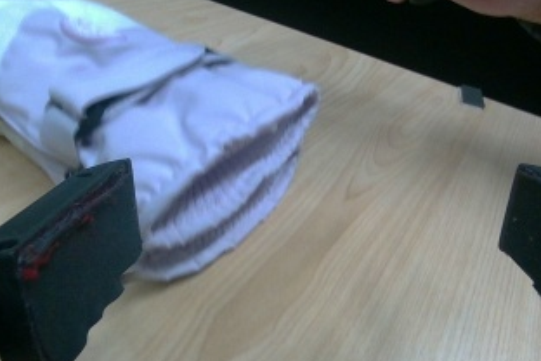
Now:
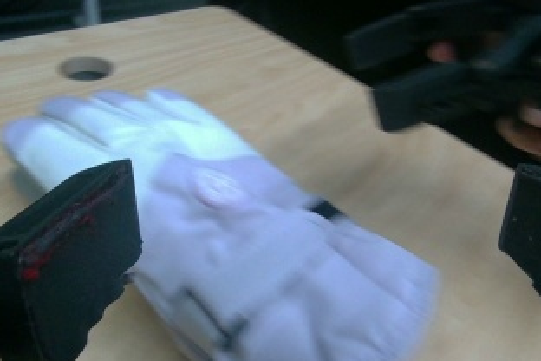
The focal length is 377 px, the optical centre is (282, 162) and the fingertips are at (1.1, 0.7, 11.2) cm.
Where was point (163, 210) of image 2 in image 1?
[32, 50]
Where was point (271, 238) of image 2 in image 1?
[142, 61]
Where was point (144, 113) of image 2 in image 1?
out of view
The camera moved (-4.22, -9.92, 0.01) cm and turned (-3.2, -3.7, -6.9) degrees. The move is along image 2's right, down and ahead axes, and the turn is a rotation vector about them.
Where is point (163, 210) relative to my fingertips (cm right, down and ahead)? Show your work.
In image 1: (32, 50)
Lens distortion: small
With the camera's turn undone = (32, 50) rotated by (3.2, 3.7, 6.9) degrees = (77, 4)
Disparity in y = 4 - 210 = -206 px
Pixels from centre = 4 - 162 = -158 px
Depth = (focal length * move down - pixels from centre * move ahead) / disparity = (377 * (-9.92) - (-158) * 0.01) / (-206) = (-3739.84 - (-1.58)) / (-206) = -3738.26 / (-206) = 18.1 cm
Right of the camera = (x - centre x) * depth / focal length = (163 - 282) * 18.1 / 377 = -5.7 cm
Down from the camera = (y - centre y) * depth / focal length = (210 - 162) * 18.1 / 377 = 2.3 cm
From the fingertips = (right, down, depth) - fingertips = (-5.7, 2.3, 18.1) - (1.1, 0.7, 11.2) = (-6.8, 1.6, 6.9) cm
Between the fingers? no
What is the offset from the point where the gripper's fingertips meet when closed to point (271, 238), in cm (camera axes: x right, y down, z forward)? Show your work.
In image 1: (142, 61)
Lens distortion: small
With the camera's turn undone = (142, 61) rotated by (3.2, 3.7, 6.9) degrees = (181, 26)
Disparity in y = 26 - 238 = -212 px
Pixels from centre = 26 - 162 = -136 px
Depth = (focal length * move down - pixels from centre * move ahead) / disparity = (377 * (-9.92) - (-136) * 0.01) / (-212) = (-3739.84 - (-1.36)) / (-212) = -3738.48 / (-212) = 17.6 cm
Right of the camera = (x - centre x) * depth / focal length = (271 - 282) * 17.6 / 377 = -0.5 cm
Down from the camera = (y - centre y) * depth / focal length = (238 - 162) * 17.6 / 377 = 3.5 cm
From the fingertips = (right, down, depth) - fingertips = (-0.5, 3.5, 17.6) - (1.1, 0.7, 11.2) = (-1.6, 2.8, 6.4) cm
Between the fingers? no
